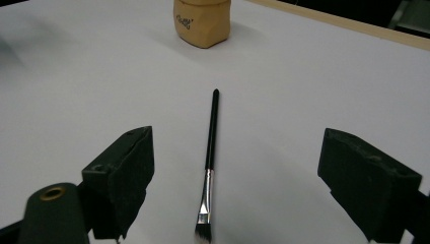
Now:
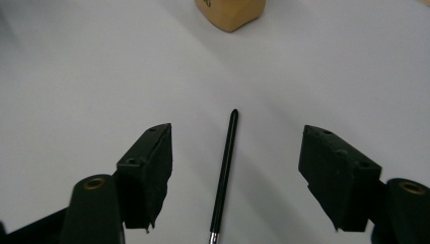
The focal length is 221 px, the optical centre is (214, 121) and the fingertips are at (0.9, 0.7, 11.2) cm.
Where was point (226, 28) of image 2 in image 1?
[203, 45]
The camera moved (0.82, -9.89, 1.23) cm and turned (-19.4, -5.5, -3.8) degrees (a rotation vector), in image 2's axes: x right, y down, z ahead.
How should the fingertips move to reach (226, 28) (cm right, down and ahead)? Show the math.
Same point in image 1: (203, 45)
Lens distortion: small
Corrected for the turn = (203, 45) rotated by (19.4, 5.5, 3.8) degrees = (233, -54)
Disparity in y = -54 - 28 = -82 px
Pixels from centre = -54 - 121 = -175 px
Depth = (focal length * move down - pixels from centre * move ahead) / disparity = (221 * (-9.89) - (-175) * 1.23) / (-82) = (-2185.69 - (-215.25)) / (-82) = -1970.44 / (-82) = 24.0 cm
Right of the camera = (x - centre x) * depth / focal length = (226 - 214) * 24.0 / 221 = 1.3 cm
Down from the camera = (y - centre y) * depth / focal length = (28 - 121) * 24.0 / 221 = -10.1 cm
Offset = (right, down, depth) - fingertips = (1.3, -10.1, 24.0) - (0.9, 0.7, 11.2) = (0.4, -10.8, 12.8) cm
Between the fingers? no
